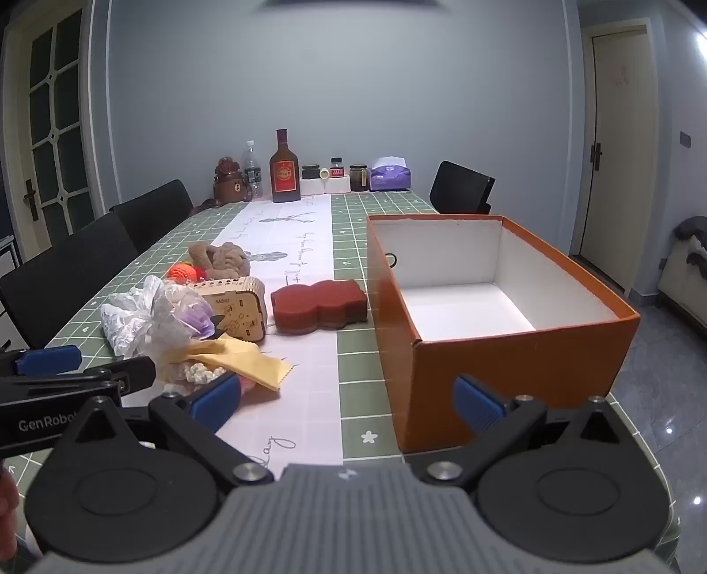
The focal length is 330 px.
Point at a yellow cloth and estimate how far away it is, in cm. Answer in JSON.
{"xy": [241, 357], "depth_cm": 30.4}
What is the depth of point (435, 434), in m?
0.236
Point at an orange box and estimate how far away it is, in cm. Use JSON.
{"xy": [475, 296], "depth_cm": 47.4}
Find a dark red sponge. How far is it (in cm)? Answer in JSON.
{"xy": [327, 303], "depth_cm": 40.4}
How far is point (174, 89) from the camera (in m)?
0.974
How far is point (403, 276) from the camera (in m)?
0.493
